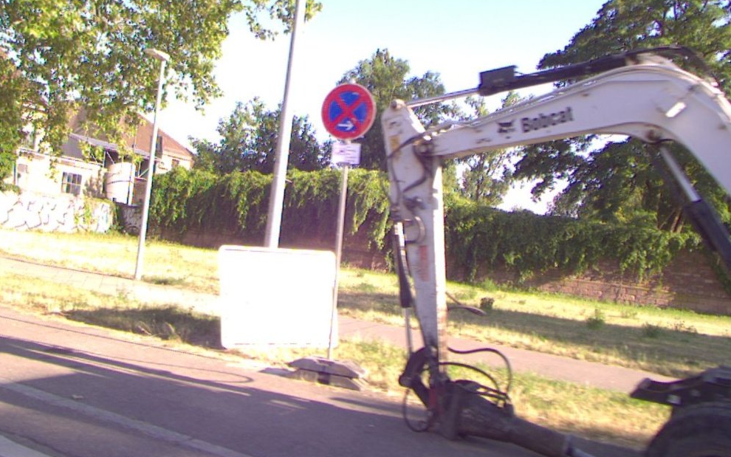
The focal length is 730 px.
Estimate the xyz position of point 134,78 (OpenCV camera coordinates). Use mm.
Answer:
(-7145, -4448, 22114)

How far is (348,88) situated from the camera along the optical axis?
780 centimetres

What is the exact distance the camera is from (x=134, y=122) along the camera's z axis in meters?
21.8

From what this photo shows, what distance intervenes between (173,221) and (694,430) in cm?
3564

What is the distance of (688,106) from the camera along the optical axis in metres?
5.38

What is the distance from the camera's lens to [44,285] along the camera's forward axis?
11.5 meters

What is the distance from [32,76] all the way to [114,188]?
39.2 meters

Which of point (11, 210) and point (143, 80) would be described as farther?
point (11, 210)

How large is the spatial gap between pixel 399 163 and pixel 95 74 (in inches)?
597

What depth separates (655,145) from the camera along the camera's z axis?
5543mm

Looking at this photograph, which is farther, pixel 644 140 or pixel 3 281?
pixel 3 281

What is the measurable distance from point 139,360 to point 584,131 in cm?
501

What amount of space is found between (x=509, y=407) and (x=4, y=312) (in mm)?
6855

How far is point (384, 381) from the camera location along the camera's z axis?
306 inches

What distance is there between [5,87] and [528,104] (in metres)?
23.1

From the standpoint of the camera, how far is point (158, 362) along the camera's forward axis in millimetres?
7700

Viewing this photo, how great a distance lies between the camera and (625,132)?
221 inches

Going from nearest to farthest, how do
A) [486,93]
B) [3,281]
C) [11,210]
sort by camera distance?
[486,93] < [3,281] < [11,210]

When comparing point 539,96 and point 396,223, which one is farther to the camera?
point 396,223

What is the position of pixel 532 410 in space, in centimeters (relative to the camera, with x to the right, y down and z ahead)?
(161, 171, 720)

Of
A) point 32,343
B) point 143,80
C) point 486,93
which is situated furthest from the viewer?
point 143,80

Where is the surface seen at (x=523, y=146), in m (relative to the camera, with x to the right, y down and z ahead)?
(1.26, -0.64, 6.04)

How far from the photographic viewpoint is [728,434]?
4.14m
